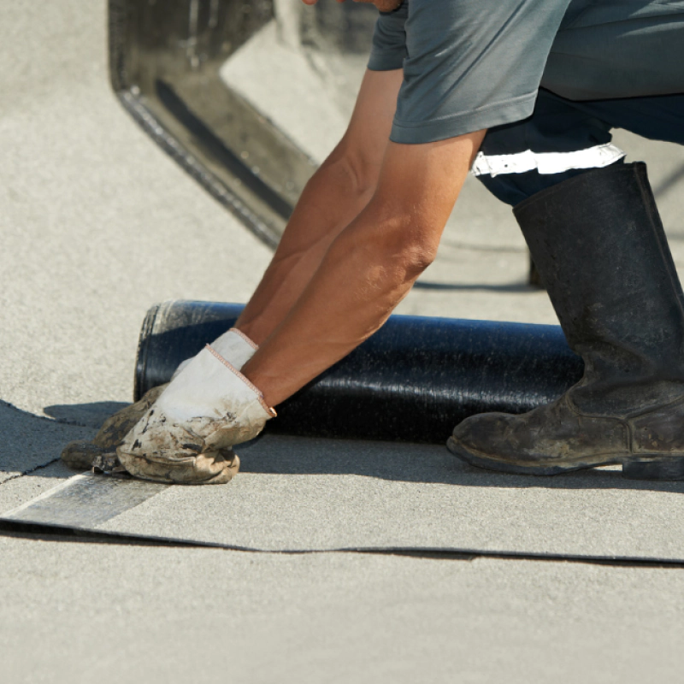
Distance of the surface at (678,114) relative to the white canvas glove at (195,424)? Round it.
roughly 0.7 m

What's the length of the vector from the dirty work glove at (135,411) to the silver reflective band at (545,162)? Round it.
roughly 0.6 m

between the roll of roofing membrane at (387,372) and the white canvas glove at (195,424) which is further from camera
the roll of roofing membrane

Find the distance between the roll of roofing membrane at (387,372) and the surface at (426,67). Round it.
roughly 0.5 m

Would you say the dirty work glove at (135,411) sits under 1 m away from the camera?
no

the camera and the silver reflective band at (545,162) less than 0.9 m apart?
no

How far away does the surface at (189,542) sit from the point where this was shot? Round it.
roughly 1.5 m

